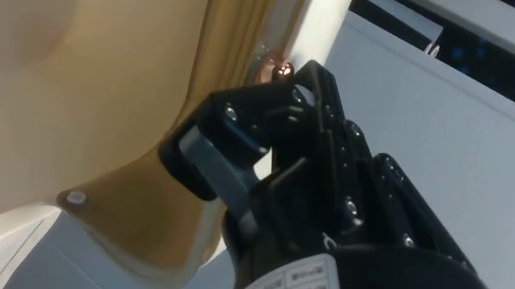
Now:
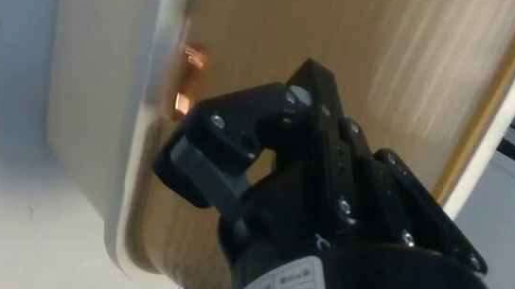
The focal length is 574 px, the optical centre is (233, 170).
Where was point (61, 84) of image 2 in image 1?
out of view
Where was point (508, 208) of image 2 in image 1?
[396, 89]
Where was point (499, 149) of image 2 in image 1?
[389, 28]
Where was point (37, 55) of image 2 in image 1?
out of view
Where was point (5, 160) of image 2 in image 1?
out of view
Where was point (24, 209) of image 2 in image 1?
out of view
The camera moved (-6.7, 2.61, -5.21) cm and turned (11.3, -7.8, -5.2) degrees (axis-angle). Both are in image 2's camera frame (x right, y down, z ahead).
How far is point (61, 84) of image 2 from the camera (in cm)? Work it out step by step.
Match in image 1: out of view, so can't triangulate
Depth by eye: about 39.1 cm
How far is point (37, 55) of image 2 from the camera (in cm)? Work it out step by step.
Match in image 1: out of view, so can't triangulate
Depth by eye: about 40.8 cm
